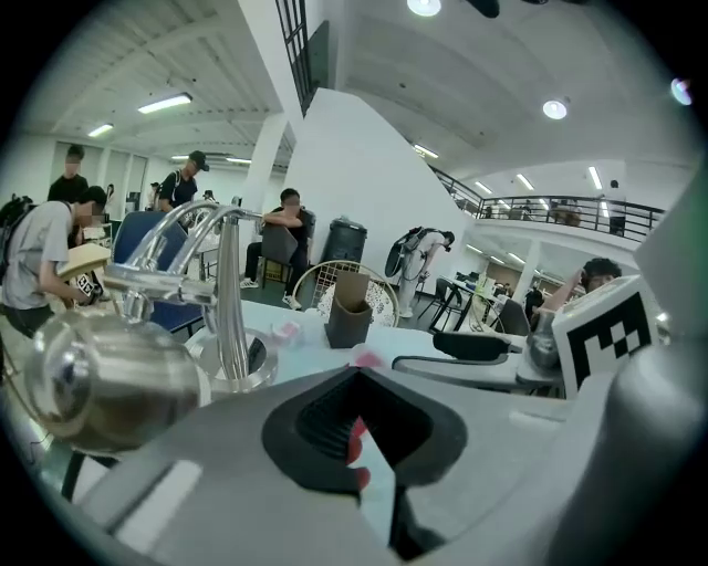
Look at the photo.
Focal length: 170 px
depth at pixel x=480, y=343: 15 centimeters
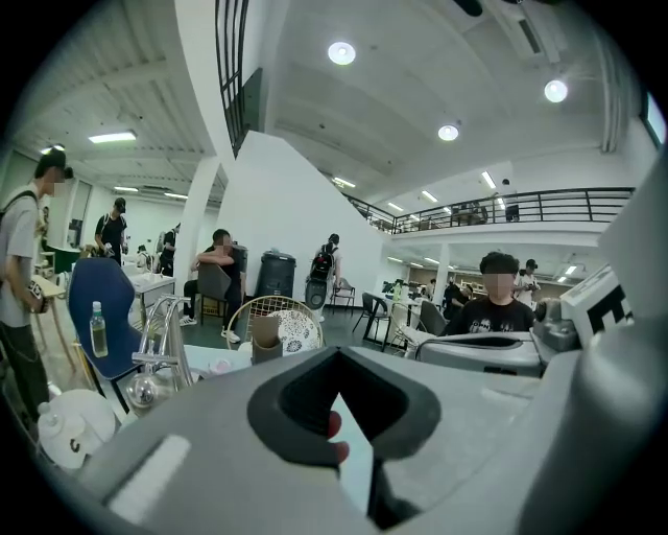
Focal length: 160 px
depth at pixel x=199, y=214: 180 centimeters
